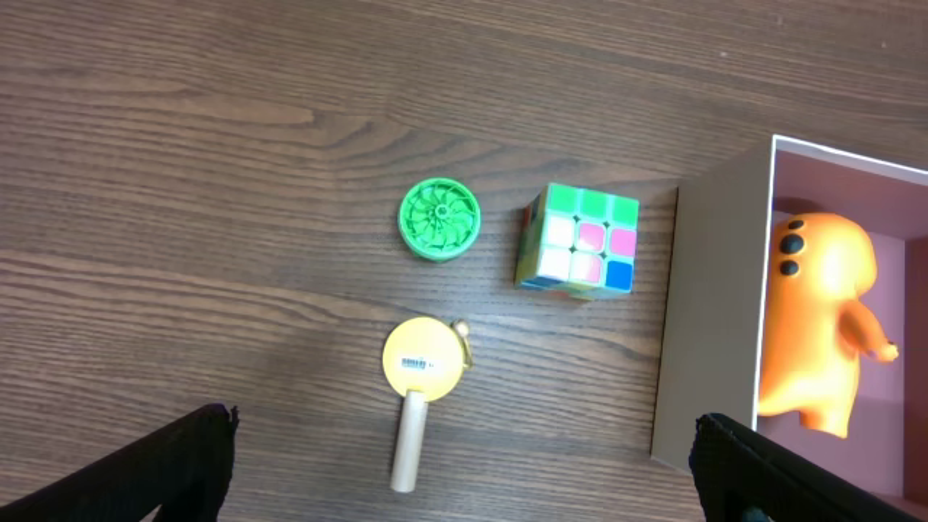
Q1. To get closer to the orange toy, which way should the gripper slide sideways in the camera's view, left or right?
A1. Right.

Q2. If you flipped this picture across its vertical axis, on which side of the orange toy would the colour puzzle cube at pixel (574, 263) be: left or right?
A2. Right.

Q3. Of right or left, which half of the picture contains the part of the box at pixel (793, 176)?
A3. Right.

